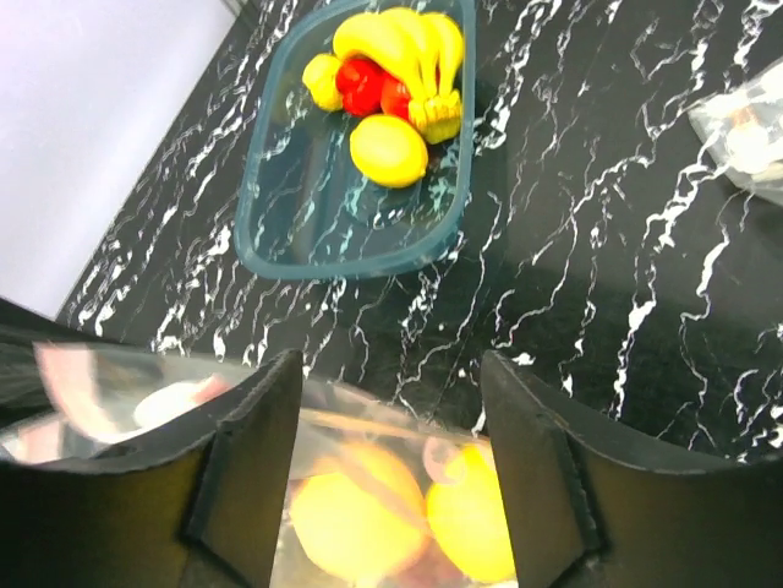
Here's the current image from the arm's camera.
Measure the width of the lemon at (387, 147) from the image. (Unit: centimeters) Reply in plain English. Around 7.8 centimetres across.
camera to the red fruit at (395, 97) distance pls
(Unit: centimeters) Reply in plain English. 49.3 centimetres from the camera.
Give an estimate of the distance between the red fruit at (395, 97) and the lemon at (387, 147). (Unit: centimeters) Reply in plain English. approx 6.4 centimetres
